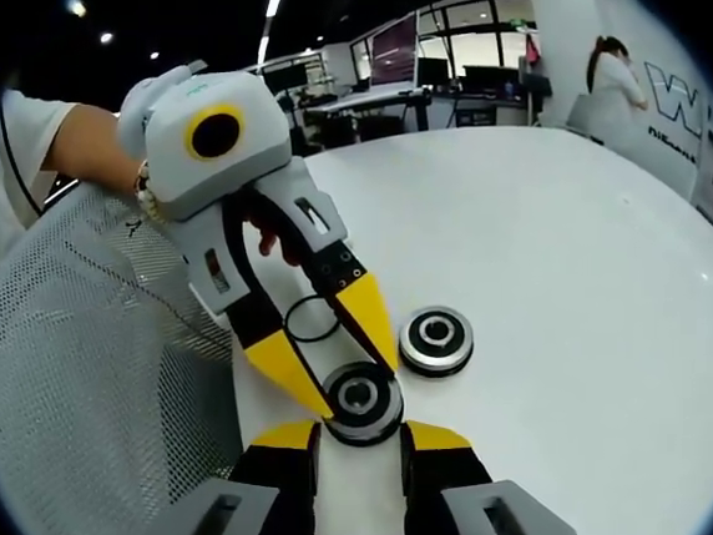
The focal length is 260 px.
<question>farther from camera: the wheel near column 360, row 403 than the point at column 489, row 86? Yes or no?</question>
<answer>no</answer>
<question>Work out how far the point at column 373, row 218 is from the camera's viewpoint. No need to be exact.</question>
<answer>It's about 28 cm away.</answer>
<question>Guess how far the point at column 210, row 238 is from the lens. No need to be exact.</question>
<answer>The depth is 12 cm.</answer>
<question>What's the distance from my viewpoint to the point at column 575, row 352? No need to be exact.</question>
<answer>12 cm, roughly.</answer>
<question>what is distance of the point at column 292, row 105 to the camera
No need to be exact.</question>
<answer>The depth is 304 cm.</answer>
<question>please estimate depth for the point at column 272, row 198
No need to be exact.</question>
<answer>It's 13 cm away.</answer>
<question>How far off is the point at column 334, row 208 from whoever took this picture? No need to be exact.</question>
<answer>Estimated at 14 cm.</answer>
